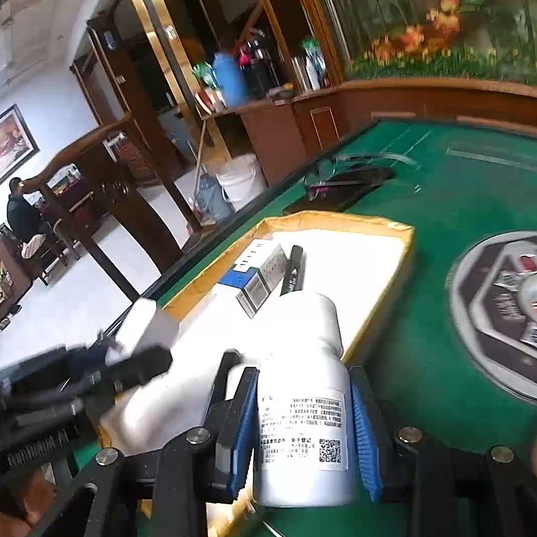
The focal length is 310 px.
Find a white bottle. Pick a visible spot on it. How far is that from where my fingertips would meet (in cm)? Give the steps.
Where the fingertips would meet: at (306, 380), depth ~ 12.9 cm
White bottle: at (306, 461), depth ~ 8.1 cm
Ahead = object depth - fingertip depth = 8.1 - 12.9 = -4.8 cm
Right of the fingertips ~ 0.0 cm
Down from the fingertips ~ 1.1 cm
Total distance = sqrt(ahead**2 + right**2 + down**2) = sqrt((-4.8)**2 + 0.0**2 + 1.1**2) = 4.9 cm
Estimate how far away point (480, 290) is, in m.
0.239
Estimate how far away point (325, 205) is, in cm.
38.5
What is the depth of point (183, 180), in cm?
316.6
